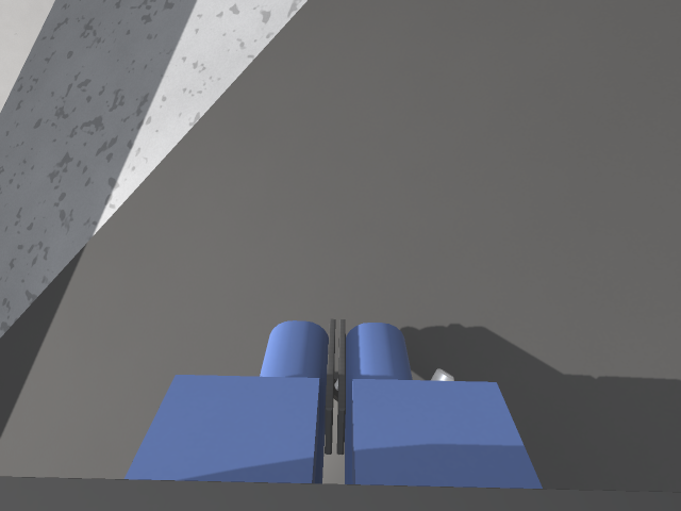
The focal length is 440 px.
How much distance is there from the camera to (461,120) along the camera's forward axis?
121 millimetres

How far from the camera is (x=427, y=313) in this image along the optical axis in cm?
11.1

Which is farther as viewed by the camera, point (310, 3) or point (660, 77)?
point (310, 3)

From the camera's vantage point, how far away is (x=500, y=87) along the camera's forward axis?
11.9cm

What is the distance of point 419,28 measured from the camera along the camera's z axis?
134 mm

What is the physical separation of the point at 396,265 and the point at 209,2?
13.7 centimetres

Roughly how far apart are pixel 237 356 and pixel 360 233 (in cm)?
5.0

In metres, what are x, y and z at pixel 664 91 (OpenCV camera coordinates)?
(0.076, -0.038, 0.103)

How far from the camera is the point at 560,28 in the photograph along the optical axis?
117mm

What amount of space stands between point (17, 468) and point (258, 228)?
0.387 ft

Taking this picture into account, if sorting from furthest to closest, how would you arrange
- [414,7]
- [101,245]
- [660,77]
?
[101,245], [414,7], [660,77]

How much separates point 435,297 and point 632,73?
0.072 m

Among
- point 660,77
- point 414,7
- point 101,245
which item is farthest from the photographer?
point 101,245

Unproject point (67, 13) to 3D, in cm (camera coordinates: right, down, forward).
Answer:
(-13.4, -11.9, 21.7)

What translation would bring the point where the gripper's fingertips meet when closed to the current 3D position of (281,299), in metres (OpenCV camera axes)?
(-0.016, -0.006, 0.030)

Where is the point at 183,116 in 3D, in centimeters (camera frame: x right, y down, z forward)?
(-5.9, -5.2, 16.5)

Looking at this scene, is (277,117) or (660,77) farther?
(277,117)

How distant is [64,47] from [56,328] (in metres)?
0.137

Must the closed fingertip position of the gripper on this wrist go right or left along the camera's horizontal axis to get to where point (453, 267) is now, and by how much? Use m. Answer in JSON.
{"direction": "right", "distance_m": 0.029}

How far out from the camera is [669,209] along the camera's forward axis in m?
0.096

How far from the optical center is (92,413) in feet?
0.473

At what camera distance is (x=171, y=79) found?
173 millimetres

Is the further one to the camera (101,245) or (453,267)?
(101,245)

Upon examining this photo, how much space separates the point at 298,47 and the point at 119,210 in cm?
8.8

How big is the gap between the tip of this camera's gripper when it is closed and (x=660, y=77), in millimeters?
97

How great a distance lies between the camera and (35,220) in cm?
18.4
